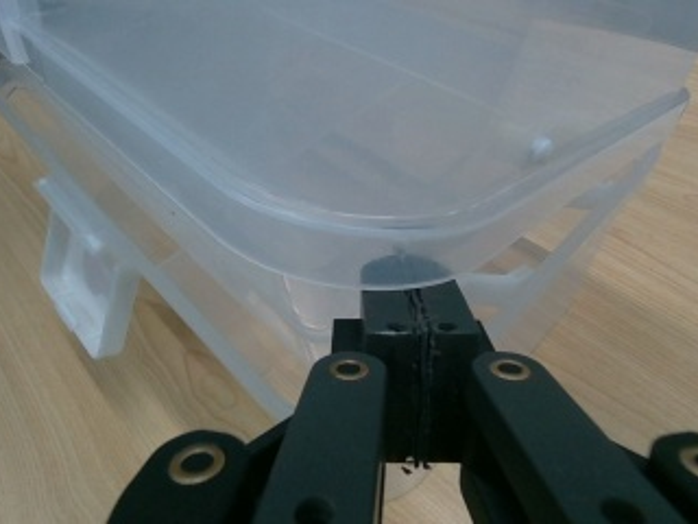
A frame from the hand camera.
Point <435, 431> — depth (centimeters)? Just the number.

8.5

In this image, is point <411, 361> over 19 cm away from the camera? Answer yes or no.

no

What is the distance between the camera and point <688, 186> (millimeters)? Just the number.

296

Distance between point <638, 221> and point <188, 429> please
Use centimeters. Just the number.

28.0

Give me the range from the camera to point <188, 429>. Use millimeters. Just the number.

231

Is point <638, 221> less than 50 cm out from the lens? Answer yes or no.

yes

